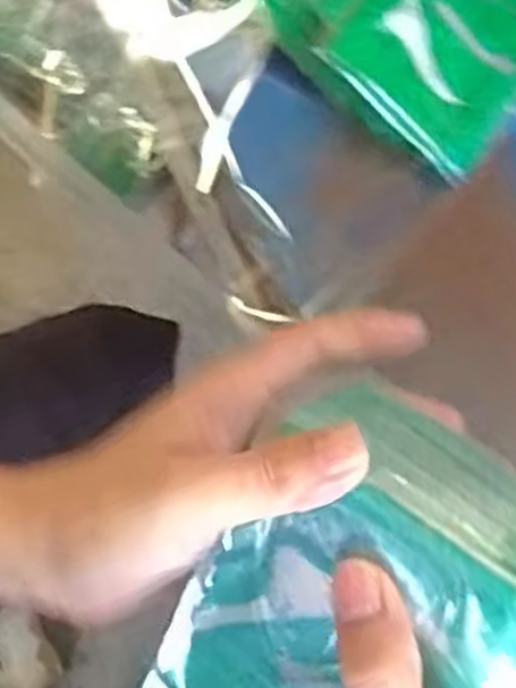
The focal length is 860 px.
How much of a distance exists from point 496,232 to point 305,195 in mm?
103

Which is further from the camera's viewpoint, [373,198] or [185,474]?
[373,198]

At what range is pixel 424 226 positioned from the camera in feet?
1.53

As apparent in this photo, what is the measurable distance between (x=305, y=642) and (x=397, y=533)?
5.0 cm

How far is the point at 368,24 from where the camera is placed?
455mm

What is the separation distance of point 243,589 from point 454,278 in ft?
0.73

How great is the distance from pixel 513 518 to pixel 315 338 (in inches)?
3.54

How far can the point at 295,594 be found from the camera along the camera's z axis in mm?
304

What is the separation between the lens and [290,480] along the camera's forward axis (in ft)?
0.90

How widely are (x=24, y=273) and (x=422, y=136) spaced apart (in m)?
0.83

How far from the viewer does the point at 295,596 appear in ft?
1.00

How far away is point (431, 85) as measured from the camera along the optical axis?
46.8 centimetres

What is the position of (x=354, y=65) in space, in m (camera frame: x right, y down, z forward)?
(0.053, -0.151, 0.455)

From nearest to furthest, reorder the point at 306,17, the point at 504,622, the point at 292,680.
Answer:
the point at 504,622
the point at 292,680
the point at 306,17

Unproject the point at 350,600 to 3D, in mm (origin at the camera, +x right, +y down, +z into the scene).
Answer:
(27, 74, 280)

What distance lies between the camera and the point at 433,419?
13.21 inches

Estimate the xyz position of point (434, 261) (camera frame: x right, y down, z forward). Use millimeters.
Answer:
(93, -45, 467)

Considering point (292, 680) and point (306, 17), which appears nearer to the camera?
point (292, 680)

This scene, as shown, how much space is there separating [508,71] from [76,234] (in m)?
0.81

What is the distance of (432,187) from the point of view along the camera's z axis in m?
0.47

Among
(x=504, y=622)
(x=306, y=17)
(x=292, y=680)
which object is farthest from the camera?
(x=306, y=17)

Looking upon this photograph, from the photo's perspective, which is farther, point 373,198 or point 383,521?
point 373,198

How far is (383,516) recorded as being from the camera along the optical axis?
0.29m
